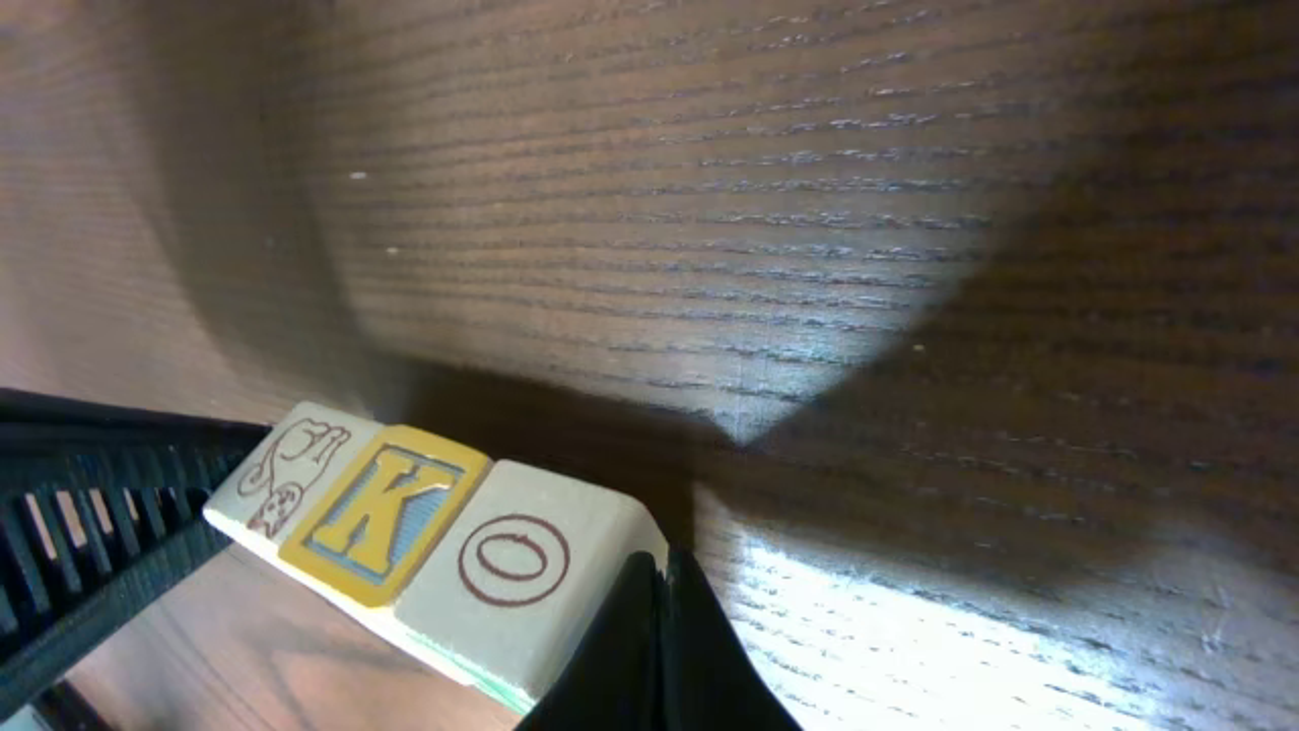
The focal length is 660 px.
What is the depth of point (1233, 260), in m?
0.064
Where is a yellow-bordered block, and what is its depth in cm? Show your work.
Position in the image: (368, 535)
Opposite edges: (329, 583), (442, 440)
Size in pixels = √((442 - 329)² + (583 - 440)²) = 182 px
True size ≈ 2.8 cm
Depth = focal length × true size / size in pixels = 660 × 2.8 / 182 = 10.2 cm
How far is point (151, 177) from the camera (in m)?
0.205
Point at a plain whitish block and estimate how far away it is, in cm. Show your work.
Position in the image: (498, 602)
Opposite edges: (469, 668), (599, 487)
Size in pixels = √((599 - 469)² + (668 - 487)²) = 223 px
True size ≈ 3.0 cm
Depth = focal length × true size / size in pixels = 660 × 3.0 / 223 = 8.9 cm
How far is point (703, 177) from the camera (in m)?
0.096
